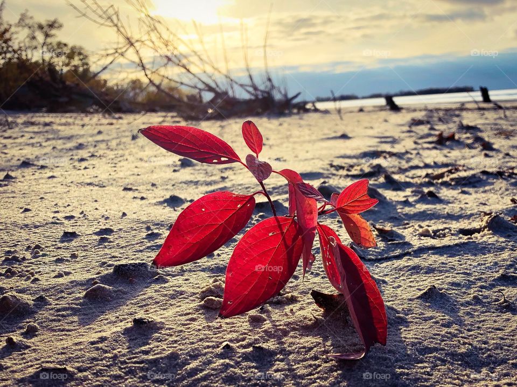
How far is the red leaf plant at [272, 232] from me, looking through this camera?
About 327 mm.
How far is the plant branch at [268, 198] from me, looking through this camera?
About 334 mm.
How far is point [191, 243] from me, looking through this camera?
About 332 mm.
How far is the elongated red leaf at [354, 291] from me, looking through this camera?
About 325 mm.
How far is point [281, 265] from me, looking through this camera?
About 324 mm.
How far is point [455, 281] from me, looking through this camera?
About 425 mm.
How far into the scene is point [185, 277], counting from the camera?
About 436 mm.
